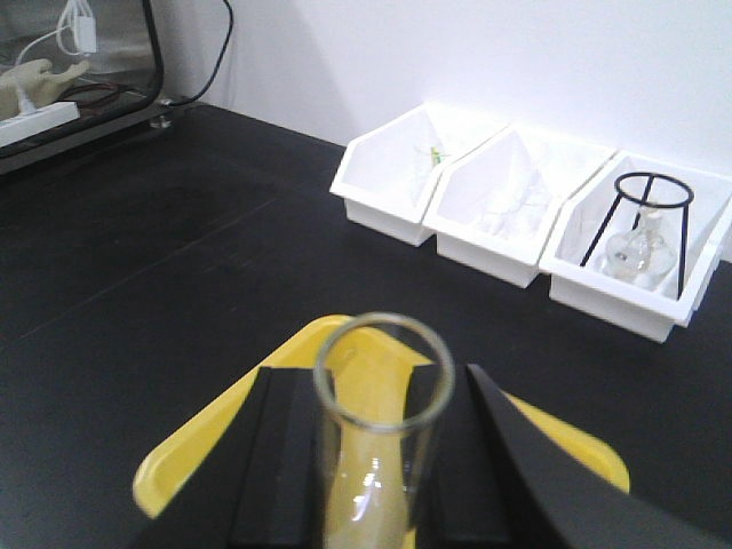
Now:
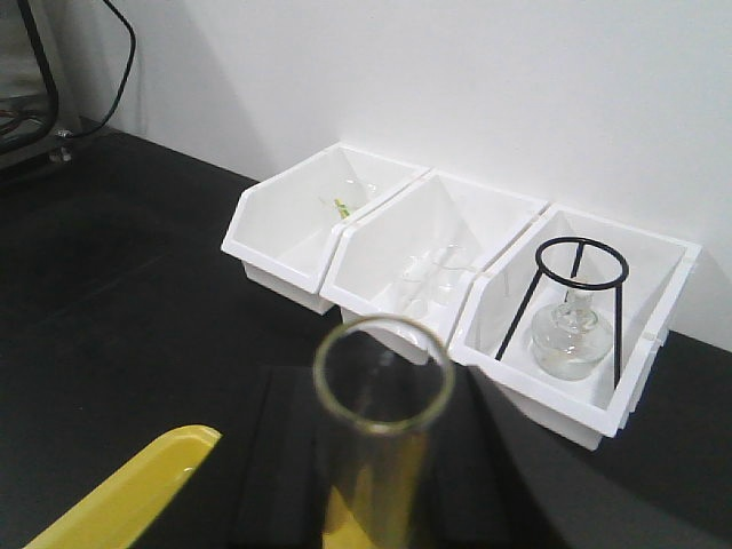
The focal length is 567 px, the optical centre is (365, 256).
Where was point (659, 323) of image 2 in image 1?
[721, 232]
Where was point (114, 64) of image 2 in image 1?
[210, 40]
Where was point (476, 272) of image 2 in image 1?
[563, 200]
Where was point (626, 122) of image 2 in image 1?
[690, 76]
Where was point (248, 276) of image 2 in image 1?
[348, 215]
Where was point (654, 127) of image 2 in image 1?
[714, 79]
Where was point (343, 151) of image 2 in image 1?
[428, 112]
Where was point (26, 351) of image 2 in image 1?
[176, 269]
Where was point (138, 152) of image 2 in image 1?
[228, 122]
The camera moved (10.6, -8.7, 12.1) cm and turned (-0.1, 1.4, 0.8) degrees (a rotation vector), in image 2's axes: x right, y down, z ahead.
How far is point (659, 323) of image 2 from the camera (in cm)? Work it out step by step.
Match in image 1: (721, 232)
Lens distortion: small
Without the rotation = (721, 232) rotated by (0.1, -1.4, -0.8) degrees = (702, 227)
Parallax in y = 227 - 323 = -96 px
Pixels from centre = 227 - 256 = -29 px
Depth = (focal length * move down - pixels from centre * move ahead) / parallax = (567 * (-8.7) - (-29) * 12.1) / (-96) = (-4932.9 - (-350.9)) / (-96) = -4582 / (-96) = 47.7 cm
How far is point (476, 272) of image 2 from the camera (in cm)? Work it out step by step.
Match in image 1: (563, 200)
Lens distortion: small
Without the rotation = (563, 200) rotated by (0.1, -1.4, -0.8) degrees = (547, 197)
Parallax in y = 197 - 272 = -75 px
Pixels from centre = 197 - 256 = -59 px
Depth = (focal length * move down - pixels from centre * move ahead) / parallax = (567 * (-8.7) - (-59) * 12.1) / (-75) = (-4932.9 - (-713.9)) / (-75) = -4219 / (-75) = 56.3 cm
